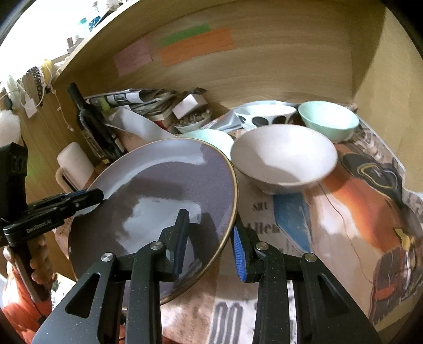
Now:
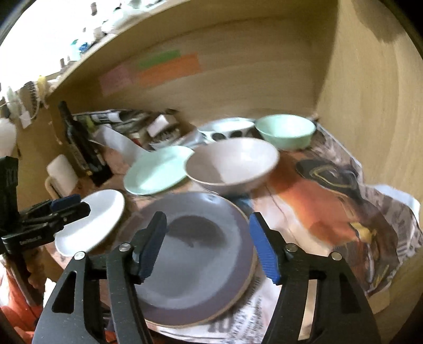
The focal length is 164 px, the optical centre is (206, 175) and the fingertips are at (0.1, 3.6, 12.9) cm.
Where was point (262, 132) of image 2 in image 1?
[308, 120]
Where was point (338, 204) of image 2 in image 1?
[385, 208]
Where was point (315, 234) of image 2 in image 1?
[369, 240]
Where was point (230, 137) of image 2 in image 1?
[273, 122]
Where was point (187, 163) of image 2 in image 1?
[231, 153]
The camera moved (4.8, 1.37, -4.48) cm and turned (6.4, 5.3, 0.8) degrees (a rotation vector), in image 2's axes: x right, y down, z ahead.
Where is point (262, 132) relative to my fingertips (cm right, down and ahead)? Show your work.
Match in image 1: (308, 120)
Lens distortion: too large to triangulate
Depth by eye ≈ 32.2 cm
Right of the camera ≈ 11.7 cm
Down from the camera ≈ -9.0 cm
Offset = (right, down, depth) - fingertips = (11.7, -9.0, 32.2) - (0.1, 3.6, 12.9) = (11.6, -12.6, 19.3) cm
Between the fingers? no
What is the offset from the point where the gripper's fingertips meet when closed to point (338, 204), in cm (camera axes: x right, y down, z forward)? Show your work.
Match in image 1: (385, 208)
Lens distortion: too large to triangulate
Depth by eye ≈ 17.7 cm
Right of the camera ≈ 19.0 cm
Down from the camera ≈ 4.2 cm
Offset = (right, down, depth) - fingertips = (19.0, 4.2, 17.7) - (0.1, 3.6, 12.9) = (18.9, 0.6, 4.8) cm
Between the fingers? no
